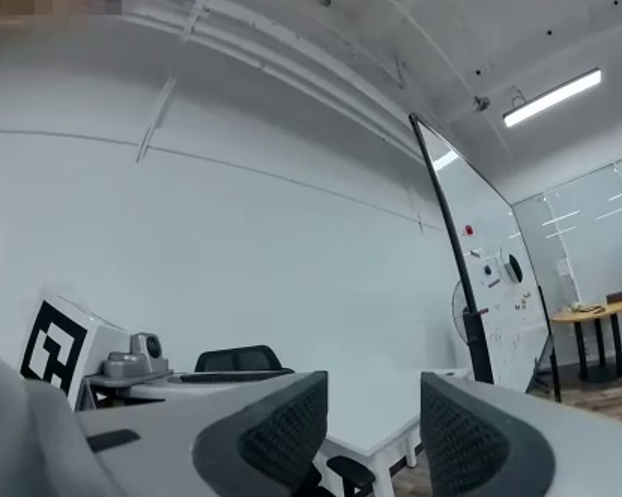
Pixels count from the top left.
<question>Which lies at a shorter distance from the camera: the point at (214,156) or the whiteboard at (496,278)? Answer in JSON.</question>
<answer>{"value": "whiteboard at (496,278)"}</answer>
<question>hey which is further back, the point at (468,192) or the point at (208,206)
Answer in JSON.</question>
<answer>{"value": "point at (208,206)"}</answer>
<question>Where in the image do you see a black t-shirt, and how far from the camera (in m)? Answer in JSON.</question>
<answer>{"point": null, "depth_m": null}</answer>
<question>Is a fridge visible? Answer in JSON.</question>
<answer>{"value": false}</answer>
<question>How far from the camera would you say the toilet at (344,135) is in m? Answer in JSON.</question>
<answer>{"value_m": null}</answer>
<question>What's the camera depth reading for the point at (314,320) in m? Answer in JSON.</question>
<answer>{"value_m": 1.36}</answer>
